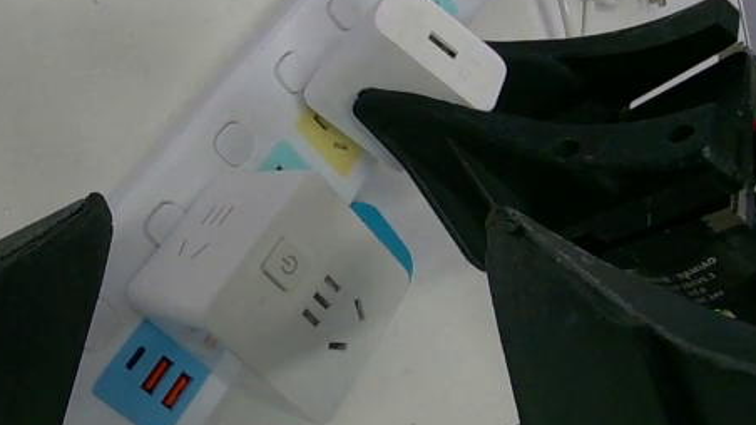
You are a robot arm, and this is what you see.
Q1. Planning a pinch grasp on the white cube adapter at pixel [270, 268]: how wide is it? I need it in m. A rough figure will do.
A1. 0.08

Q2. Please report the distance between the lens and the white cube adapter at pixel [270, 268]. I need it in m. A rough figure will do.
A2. 0.19

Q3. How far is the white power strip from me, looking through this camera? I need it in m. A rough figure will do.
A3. 0.26

